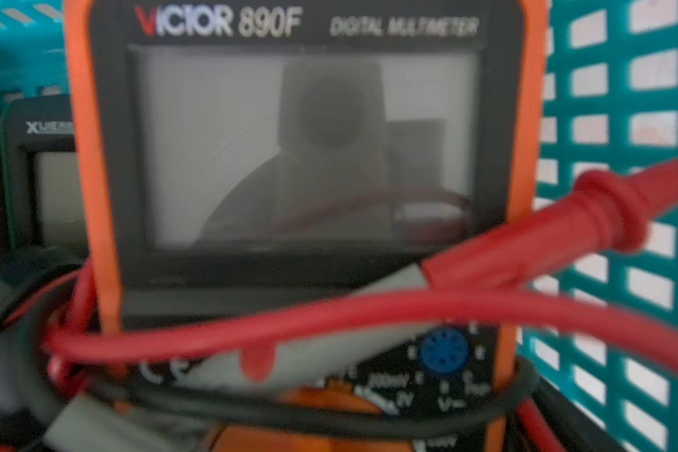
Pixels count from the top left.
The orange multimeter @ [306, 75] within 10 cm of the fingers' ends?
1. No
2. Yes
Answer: 2.
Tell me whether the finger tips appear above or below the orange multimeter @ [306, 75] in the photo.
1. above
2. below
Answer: 2.
